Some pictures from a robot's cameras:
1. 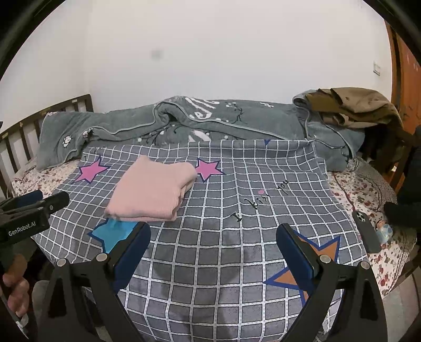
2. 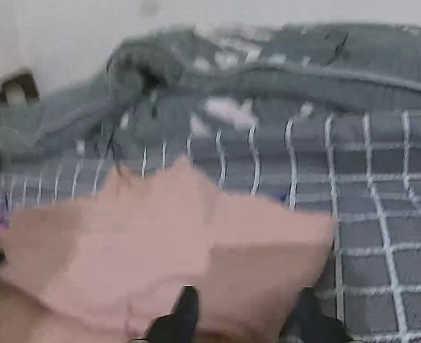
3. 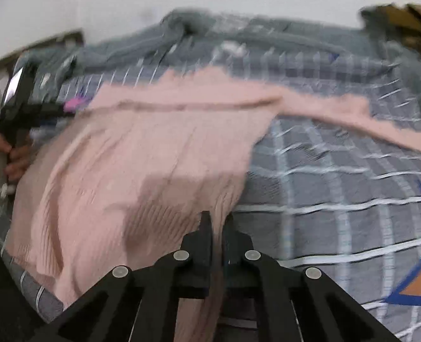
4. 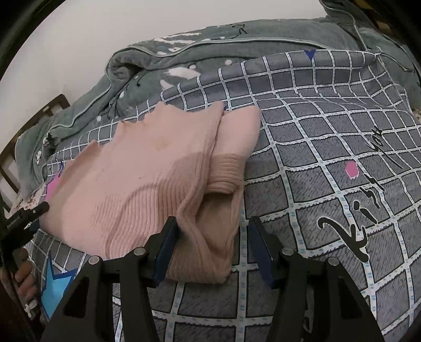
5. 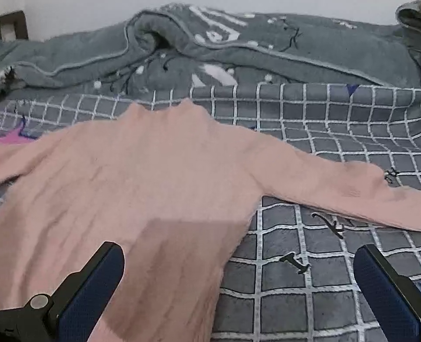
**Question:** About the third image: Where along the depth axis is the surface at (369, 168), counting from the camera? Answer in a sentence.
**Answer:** I'd say 5.6 inches.

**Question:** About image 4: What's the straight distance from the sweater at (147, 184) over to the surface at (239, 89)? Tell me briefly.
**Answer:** 9.1 inches

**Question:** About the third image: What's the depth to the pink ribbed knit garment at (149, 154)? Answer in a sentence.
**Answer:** The depth is 7.2 inches.

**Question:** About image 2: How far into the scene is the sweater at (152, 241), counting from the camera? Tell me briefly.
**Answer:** Depth: 9.7 inches.

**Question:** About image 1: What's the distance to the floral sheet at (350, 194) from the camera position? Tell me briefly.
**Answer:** Maybe 16.2 inches.

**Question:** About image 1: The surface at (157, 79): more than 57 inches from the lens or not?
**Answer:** No.

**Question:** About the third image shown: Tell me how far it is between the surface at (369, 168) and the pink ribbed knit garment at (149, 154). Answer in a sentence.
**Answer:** I'd say 8.4 inches.

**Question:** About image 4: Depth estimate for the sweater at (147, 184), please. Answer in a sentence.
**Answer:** It's roughly 5.1 inches from the lens.

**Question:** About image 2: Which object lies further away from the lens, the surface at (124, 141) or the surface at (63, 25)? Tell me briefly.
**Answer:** Looks like the surface at (63, 25).

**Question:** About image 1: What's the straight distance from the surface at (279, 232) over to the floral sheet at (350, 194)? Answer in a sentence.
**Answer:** I get 20.5 inches.

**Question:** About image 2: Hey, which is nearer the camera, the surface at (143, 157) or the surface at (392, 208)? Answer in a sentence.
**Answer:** I'd say the surface at (392, 208).

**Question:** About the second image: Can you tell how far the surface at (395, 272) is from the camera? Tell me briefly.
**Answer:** Close to 6.1 inches.

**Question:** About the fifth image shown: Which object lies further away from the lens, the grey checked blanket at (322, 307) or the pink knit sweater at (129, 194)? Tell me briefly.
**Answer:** the pink knit sweater

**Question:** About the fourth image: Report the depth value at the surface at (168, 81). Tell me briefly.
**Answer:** 11.4 inches from the camera.

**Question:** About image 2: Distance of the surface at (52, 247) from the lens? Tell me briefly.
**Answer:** Looks like 10.8 inches.

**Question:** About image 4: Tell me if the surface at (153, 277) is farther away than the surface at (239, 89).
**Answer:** No.

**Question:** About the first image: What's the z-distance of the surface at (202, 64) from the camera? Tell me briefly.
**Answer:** Estimated at 31.1 inches.

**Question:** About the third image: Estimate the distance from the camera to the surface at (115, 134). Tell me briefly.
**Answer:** Depth: 8.6 inches.

